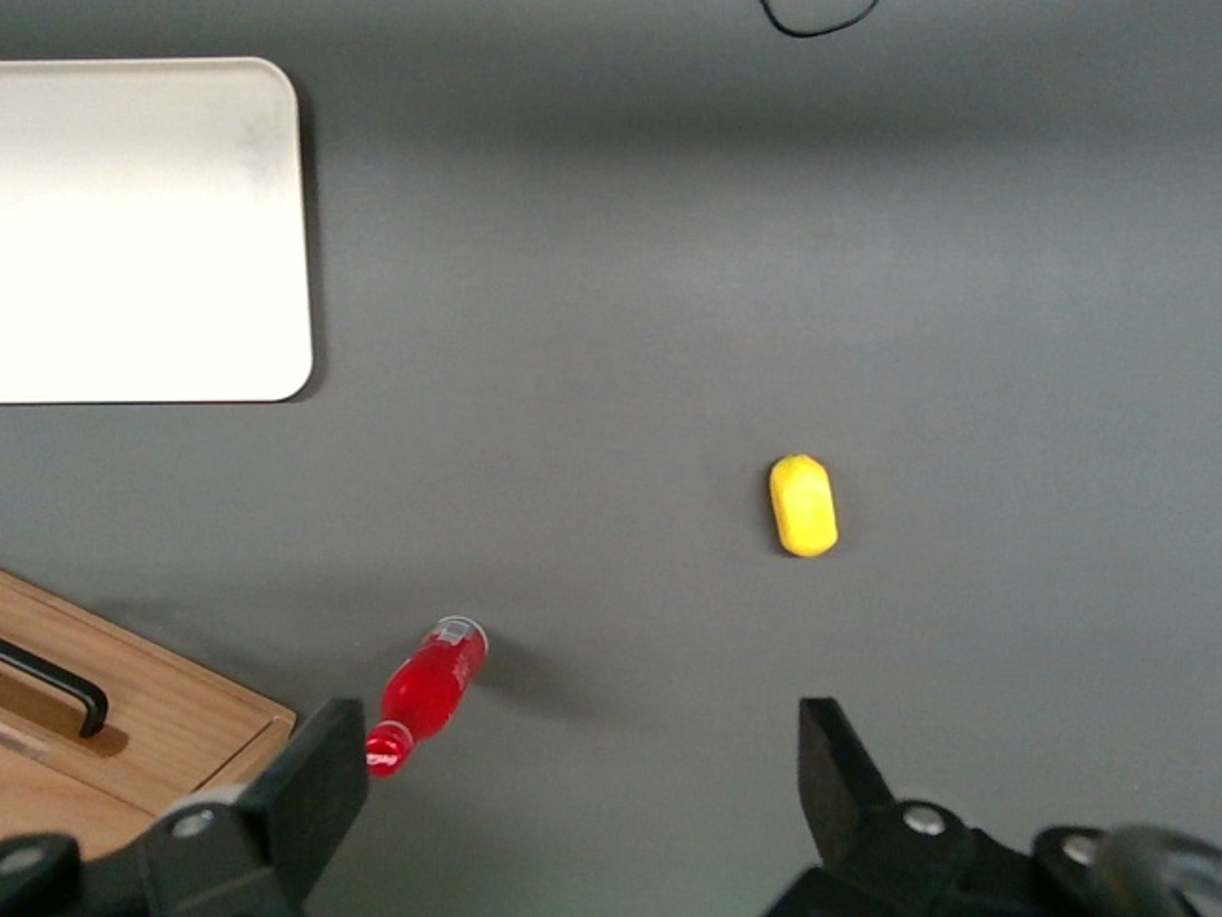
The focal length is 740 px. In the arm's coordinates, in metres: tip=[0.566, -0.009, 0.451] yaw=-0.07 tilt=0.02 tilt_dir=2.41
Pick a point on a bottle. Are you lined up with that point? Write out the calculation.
Bottle: pixel (430, 688)
Going straight down, the gripper lands at: (622, 461)
Offset right in the image ≈ -0.133 m
Offset up in the image ≈ -0.145 m
Image right, in the arm's axes = (cos(yaw), sin(yaw)) = (cos(-0.07), sin(-0.07)) = (0.998, -0.070)
Image up, in the arm's axes = (-sin(yaw), cos(yaw)) = (0.070, 0.998)
Move = offset right · image right + offset up · image up = -0.133 · (0.998, -0.070) + (-0.145) · (0.070, 0.998) = (-0.143, -0.135) m
New position = tip + move = (0.566, -0.009) + (-0.143, -0.135) = (0.423, -0.144) m
Distance to move = √((-0.143)² + (-0.135)²) = 0.197 m
Lined up (within 0.02 m)? 0.197 ≥ 0.02, so no
